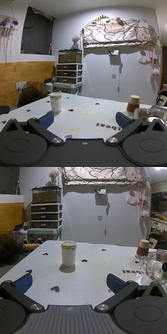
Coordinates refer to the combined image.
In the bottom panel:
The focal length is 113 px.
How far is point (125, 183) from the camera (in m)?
1.006
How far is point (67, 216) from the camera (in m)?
1.334
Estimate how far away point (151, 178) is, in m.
1.848
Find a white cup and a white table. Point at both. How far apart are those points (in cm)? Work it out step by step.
White cup: at (68, 253), depth ≈ 46.0 cm
White table: at (84, 274), depth ≈ 43.7 cm
Offset in the image plane ≈ 10.4 cm
Depth offset = 46.0 - 43.7 = 2.3 cm
Straight-line distance = sqrt(offset in the image plane^2 + depth offset^2) = sqrt(10.4^2 + 2.3^2) = 10.7 cm
